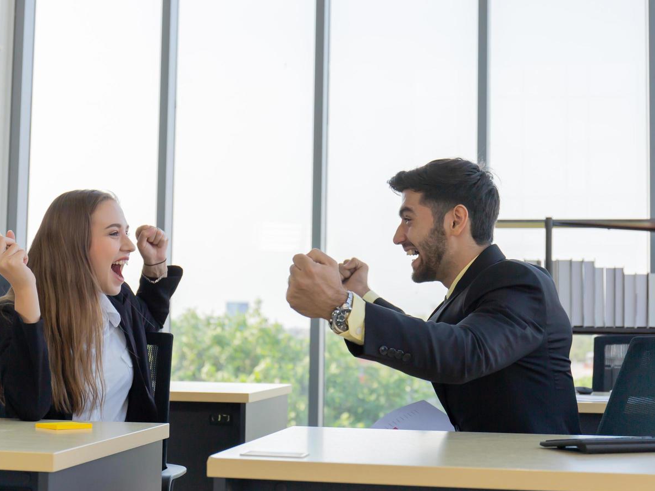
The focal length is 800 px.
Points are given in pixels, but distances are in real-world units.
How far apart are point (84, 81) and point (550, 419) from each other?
3.91 m

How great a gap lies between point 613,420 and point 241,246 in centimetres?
292

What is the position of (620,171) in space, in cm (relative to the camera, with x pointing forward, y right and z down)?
(427, 154, -39)

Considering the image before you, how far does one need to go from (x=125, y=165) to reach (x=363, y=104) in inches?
57.3

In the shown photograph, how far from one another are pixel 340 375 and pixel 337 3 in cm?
210

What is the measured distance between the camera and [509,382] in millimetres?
1692

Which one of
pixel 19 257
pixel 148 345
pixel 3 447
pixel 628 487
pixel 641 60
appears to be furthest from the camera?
pixel 641 60

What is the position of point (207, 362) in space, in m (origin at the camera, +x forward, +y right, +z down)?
(4.45, -0.67, 0.65)

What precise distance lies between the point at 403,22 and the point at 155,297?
8.27 feet

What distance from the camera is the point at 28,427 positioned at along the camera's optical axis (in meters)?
1.61

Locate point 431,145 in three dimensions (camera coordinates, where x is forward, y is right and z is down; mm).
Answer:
(4403, 570, -547)

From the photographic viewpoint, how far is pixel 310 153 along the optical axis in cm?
449

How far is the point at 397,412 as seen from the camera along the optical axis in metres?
1.84

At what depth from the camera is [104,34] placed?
481cm

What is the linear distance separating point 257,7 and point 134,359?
298 centimetres

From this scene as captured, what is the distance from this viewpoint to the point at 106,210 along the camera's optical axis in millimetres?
2258

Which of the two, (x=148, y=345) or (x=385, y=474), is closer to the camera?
(x=385, y=474)

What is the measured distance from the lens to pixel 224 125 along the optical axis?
4595 millimetres

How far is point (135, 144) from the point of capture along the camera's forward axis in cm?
471

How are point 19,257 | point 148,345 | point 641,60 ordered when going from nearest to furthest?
point 19,257
point 148,345
point 641,60

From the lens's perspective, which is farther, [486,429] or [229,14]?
[229,14]

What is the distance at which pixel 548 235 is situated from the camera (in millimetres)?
3620
